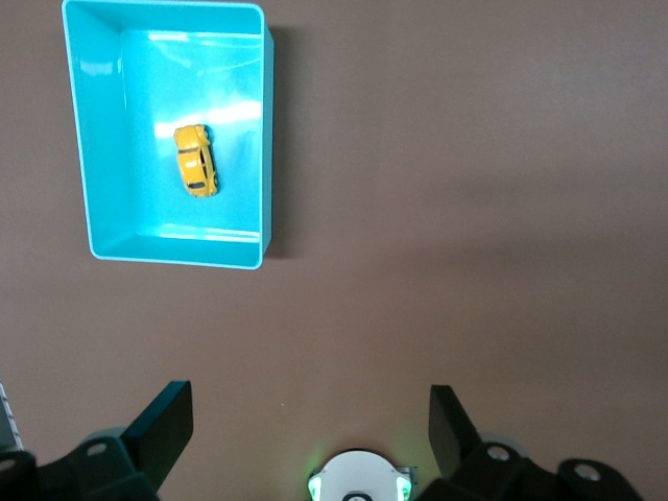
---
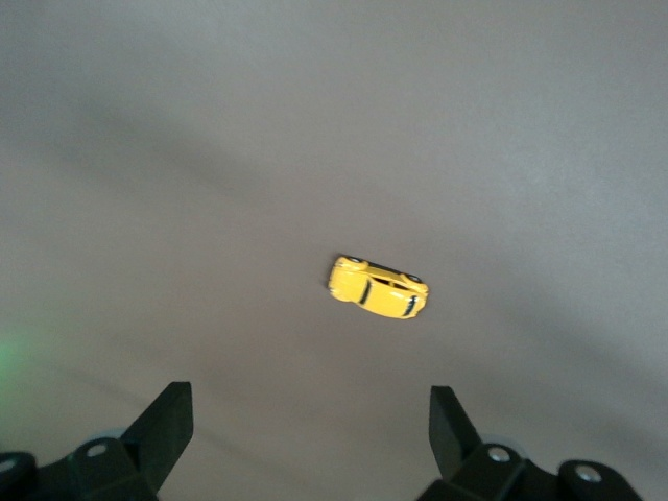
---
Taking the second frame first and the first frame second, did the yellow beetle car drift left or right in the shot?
left

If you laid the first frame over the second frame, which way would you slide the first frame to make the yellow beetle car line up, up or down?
down

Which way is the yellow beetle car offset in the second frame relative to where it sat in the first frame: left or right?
right

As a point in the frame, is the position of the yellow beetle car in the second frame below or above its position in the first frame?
below

